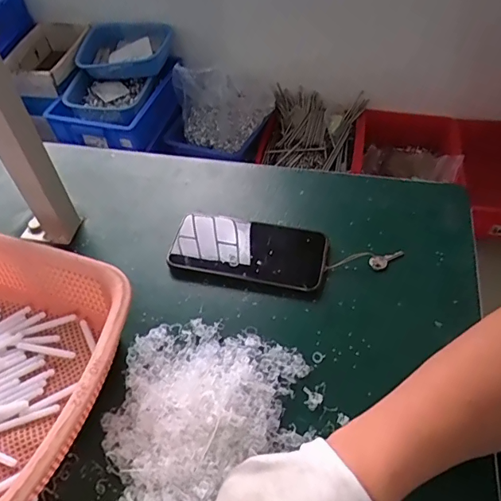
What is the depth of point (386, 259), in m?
0.48
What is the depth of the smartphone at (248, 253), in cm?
49.0
